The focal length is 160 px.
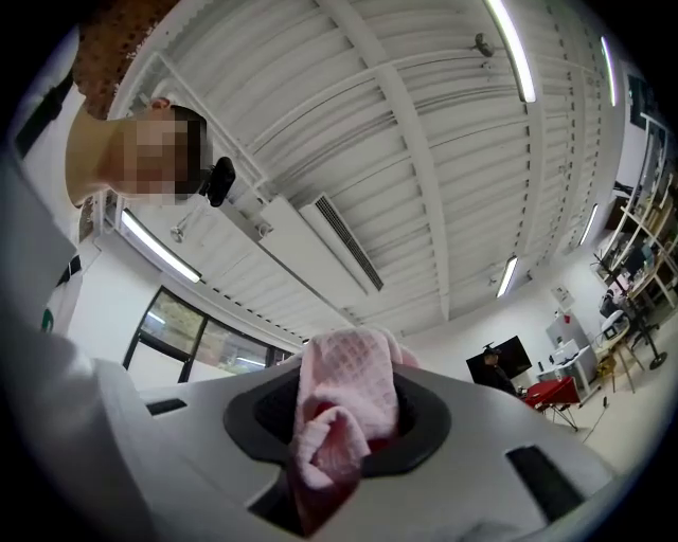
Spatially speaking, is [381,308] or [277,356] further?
[277,356]

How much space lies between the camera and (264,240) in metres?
1.395

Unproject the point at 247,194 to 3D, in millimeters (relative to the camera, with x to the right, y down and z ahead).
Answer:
(-949, -801, 1375)

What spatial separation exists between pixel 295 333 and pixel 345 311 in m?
1.555

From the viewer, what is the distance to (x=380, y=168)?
1321 millimetres

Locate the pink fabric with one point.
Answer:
(340, 386)

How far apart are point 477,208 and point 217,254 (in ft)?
11.397

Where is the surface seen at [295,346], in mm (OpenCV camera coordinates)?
(-1130, 1760, 3589)

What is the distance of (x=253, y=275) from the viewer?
2172mm

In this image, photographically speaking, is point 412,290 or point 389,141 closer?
point 389,141

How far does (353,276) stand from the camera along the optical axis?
1.872 metres

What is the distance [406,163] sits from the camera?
128.2 cm

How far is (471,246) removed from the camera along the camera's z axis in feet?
6.717

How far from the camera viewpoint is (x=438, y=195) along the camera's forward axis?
51.38 inches

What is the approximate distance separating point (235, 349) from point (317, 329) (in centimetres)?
180.9

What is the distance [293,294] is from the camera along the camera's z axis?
2540 millimetres

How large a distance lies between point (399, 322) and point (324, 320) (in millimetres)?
1734

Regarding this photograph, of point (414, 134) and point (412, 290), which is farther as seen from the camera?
point (412, 290)
